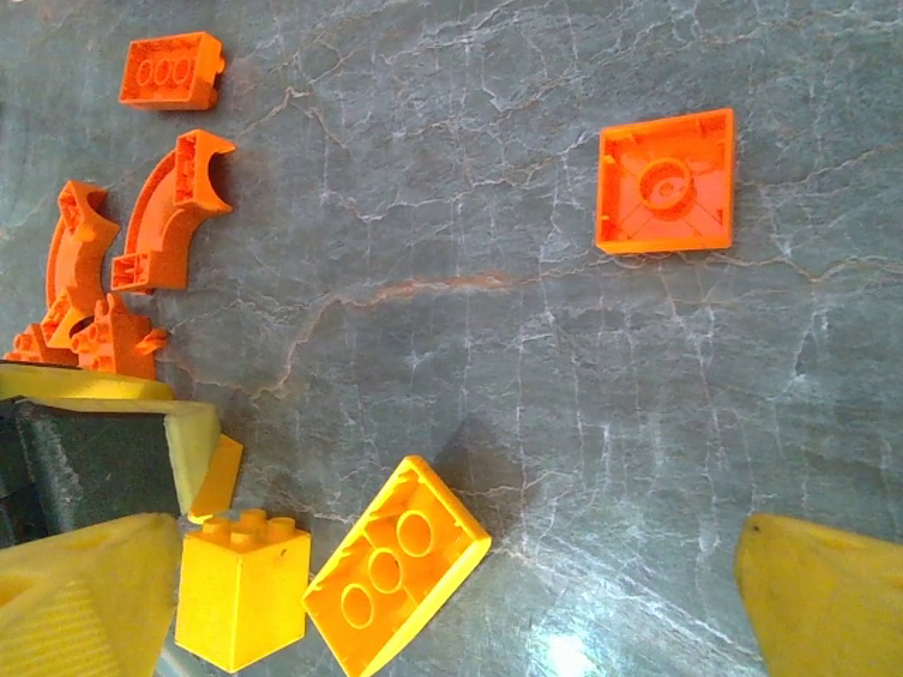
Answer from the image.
Query: Which way, right or left in the camera view, would the orange square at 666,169 need to slide to close the horizontal gap with the yellow brick at 243,586?
Result: left
Query: After rotating the image 180 degrees, would the yellow brick at 243,586 be shown lower than the orange square?
Result: no
Query: Sweeping a sheet leftward across the whole view, which ends up covered last: the orange square or the yellow brick at 243,586?
Result: the yellow brick
